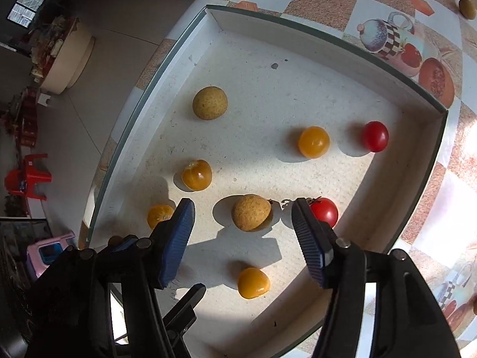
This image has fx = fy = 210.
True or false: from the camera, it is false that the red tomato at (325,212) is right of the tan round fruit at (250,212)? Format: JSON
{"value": "false"}
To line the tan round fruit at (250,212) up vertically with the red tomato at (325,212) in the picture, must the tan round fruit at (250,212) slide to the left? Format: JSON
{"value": "no"}
